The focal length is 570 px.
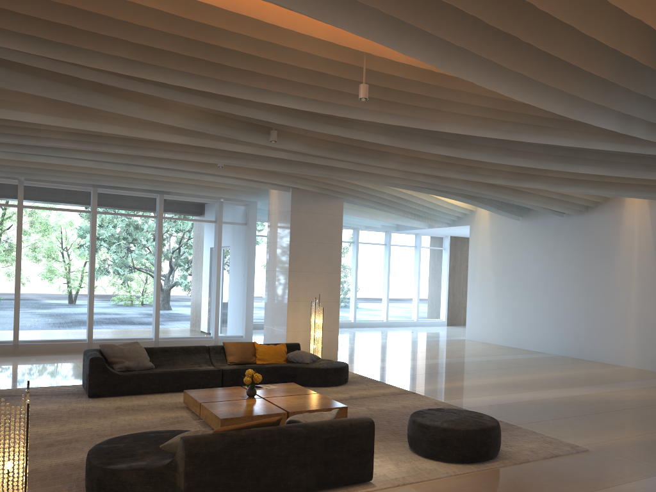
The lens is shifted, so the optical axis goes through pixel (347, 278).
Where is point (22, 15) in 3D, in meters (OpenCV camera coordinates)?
(-2.46, -1.99, 4.30)

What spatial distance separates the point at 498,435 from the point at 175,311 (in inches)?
368

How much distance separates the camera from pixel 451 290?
2214 centimetres

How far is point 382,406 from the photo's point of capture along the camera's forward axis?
798 cm

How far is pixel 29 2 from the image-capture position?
164 inches

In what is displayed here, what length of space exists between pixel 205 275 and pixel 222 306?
875 millimetres

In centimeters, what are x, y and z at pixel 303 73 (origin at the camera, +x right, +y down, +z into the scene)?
(-42, -197, 544)

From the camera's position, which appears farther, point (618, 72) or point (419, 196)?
point (419, 196)

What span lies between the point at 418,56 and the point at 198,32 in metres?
1.86

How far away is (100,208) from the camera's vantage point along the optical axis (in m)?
12.4

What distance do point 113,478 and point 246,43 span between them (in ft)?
12.2

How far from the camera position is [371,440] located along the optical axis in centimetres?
497

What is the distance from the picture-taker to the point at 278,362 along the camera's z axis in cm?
950

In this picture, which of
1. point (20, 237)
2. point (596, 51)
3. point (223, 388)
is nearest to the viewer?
point (596, 51)

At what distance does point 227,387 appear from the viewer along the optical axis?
25.7 ft

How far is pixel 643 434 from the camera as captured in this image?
278 inches

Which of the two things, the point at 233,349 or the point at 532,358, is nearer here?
the point at 233,349

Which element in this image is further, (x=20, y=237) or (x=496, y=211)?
(x=496, y=211)

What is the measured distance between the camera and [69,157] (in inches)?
345

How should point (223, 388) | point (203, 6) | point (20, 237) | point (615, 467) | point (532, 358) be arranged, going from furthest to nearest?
point (532, 358)
point (20, 237)
point (223, 388)
point (615, 467)
point (203, 6)

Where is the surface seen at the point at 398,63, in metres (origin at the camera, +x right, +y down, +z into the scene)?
(0.51, -2.13, 5.64)

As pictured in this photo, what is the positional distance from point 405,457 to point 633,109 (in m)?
4.25

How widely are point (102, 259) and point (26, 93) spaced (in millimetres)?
6437
